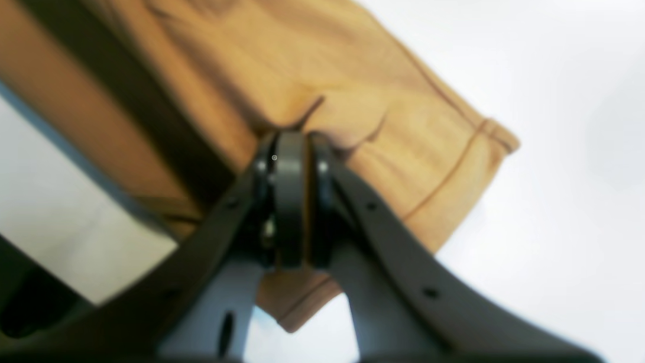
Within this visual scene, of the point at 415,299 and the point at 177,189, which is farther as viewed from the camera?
the point at 177,189

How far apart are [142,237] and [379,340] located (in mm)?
127

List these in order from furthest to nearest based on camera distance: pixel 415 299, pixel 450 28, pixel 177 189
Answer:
pixel 450 28 → pixel 177 189 → pixel 415 299

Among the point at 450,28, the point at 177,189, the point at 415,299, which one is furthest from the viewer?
the point at 450,28

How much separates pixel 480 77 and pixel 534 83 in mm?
40

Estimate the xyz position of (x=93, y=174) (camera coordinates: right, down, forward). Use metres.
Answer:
(-0.108, -0.003, 0.146)

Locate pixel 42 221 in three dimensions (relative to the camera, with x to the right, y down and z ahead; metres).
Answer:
(-0.128, 0.019, 0.140)

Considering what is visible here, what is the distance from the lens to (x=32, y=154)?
14.0cm

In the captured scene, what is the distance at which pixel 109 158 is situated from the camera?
0.136m

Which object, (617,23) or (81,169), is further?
(617,23)

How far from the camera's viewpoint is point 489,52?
20.4 centimetres

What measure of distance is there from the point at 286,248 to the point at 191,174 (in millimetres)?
72

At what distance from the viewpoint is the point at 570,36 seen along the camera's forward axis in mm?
220

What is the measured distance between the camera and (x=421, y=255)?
2.70 inches

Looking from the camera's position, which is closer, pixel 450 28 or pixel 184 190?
pixel 184 190

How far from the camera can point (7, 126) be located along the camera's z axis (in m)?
0.138

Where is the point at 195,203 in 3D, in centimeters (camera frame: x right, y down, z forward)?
(-5.7, 1.0, 14.1)

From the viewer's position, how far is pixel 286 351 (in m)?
0.165

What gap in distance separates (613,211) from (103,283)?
0.308 meters

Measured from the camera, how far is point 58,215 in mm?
142

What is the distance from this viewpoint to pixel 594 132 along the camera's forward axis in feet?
0.735

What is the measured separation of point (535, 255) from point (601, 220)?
5.8 cm

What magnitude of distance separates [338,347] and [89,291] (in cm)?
12.6
